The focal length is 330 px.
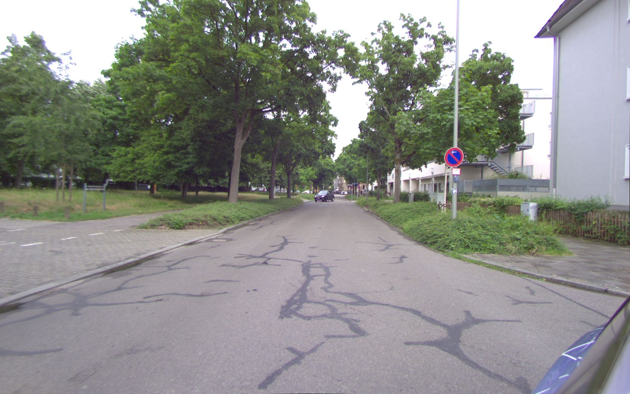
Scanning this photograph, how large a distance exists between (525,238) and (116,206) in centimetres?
1771

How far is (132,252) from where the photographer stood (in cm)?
746

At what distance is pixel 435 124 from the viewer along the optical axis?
1325cm

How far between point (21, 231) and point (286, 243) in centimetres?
784

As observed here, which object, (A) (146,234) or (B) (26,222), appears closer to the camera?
(A) (146,234)

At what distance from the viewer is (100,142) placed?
86.8 feet

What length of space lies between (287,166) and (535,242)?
103ft

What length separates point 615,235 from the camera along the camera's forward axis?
31.5 feet

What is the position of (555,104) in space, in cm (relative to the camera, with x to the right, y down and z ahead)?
(1329, -462, 1767)

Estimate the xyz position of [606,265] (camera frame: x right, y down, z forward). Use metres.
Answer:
(6.09, 1.44, 6.70)

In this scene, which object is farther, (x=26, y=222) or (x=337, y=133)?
(x=337, y=133)

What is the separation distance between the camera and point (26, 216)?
40.0 ft

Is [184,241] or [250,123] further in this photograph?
[250,123]

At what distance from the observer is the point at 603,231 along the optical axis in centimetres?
1009

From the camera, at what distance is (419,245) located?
961 centimetres

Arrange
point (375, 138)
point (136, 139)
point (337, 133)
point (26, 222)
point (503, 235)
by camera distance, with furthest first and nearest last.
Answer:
1. point (375, 138)
2. point (337, 133)
3. point (136, 139)
4. point (26, 222)
5. point (503, 235)

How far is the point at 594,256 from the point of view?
7.60 meters

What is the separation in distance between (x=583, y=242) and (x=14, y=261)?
557 inches

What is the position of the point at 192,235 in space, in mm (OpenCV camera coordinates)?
(-3737, 1293, 10263)

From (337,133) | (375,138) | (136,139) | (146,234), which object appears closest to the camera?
(146,234)

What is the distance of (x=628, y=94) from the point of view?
13124 mm

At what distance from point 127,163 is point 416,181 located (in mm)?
42583

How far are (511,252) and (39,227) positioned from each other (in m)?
13.9
